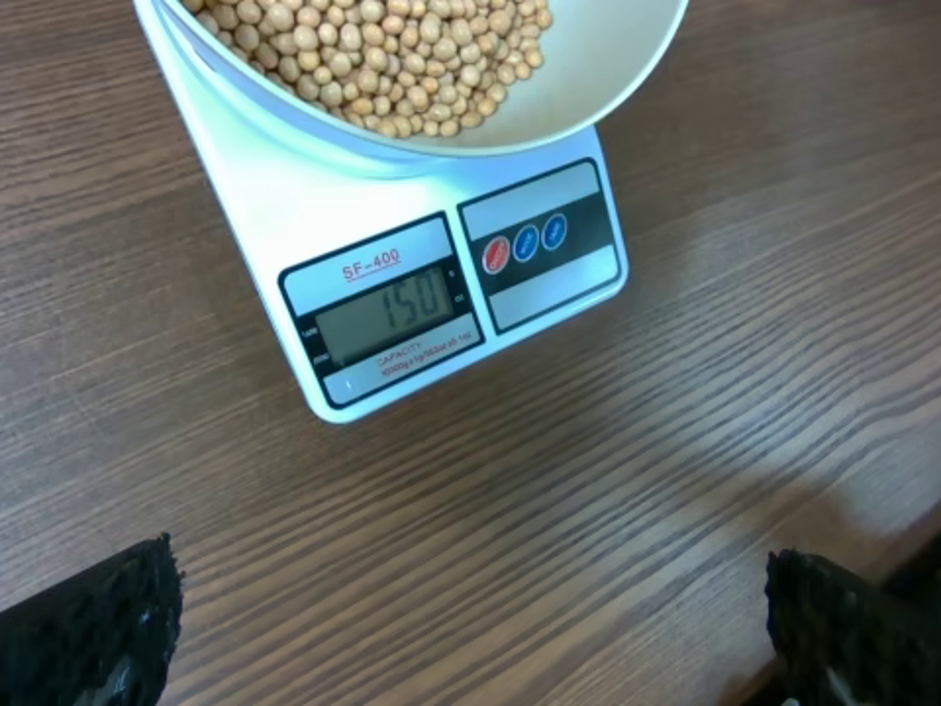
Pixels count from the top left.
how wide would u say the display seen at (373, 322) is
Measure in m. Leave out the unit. 0.021
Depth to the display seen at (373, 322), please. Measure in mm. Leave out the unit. 239
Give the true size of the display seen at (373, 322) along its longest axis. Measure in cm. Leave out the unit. 5.0
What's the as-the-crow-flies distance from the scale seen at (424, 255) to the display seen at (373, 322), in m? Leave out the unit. 0.032
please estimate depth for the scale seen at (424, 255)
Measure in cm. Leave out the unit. 24.3
